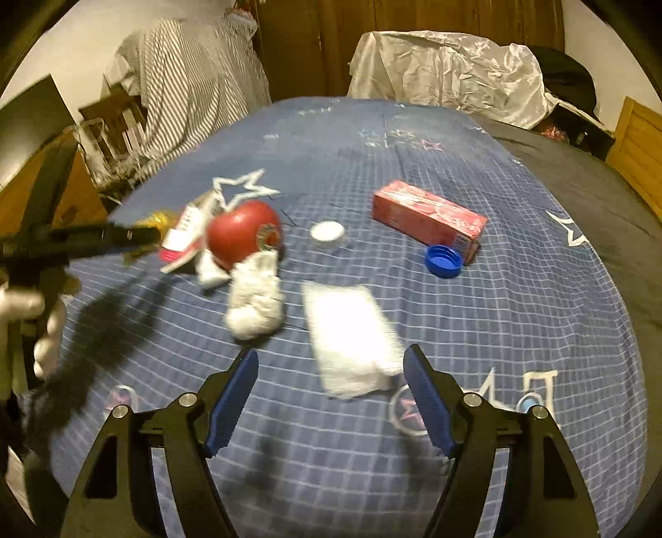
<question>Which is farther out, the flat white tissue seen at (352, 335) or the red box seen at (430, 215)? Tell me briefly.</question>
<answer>The red box is the farther one.</answer>
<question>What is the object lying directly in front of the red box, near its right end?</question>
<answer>It is a blue bottle cap.</answer>
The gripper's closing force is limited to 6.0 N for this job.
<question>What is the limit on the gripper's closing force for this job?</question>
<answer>6.0 N</answer>
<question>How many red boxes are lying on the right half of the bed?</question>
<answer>There is one red box.</answer>
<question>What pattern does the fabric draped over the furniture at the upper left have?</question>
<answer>The fabric has a striped pattern.</answer>
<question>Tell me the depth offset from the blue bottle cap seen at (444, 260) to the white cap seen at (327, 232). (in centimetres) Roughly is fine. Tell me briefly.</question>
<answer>The gap is 3 cm.</answer>
